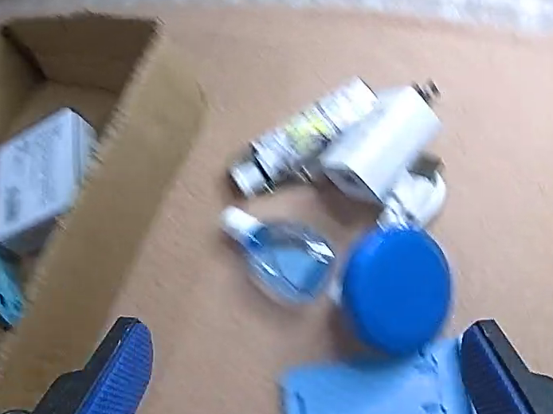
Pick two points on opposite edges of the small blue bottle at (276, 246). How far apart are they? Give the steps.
Physical span ≈ 3.2 cm
Edges: (264, 290), (283, 222)
Span in pixels = √((283 - 264)² + (290 - 222)²) = 71 px
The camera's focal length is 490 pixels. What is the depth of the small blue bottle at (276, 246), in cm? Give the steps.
Distance = focal length · physical span / span in pixels = 490 · 3.2 / 71 = 22.1 cm
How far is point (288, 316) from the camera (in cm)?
21.5
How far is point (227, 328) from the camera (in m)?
0.22
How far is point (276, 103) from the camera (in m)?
0.27
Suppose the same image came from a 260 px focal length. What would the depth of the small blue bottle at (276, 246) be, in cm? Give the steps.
Distance = focal length · physical span / span in pixels = 260 · 3.2 / 71 = 11.7 cm
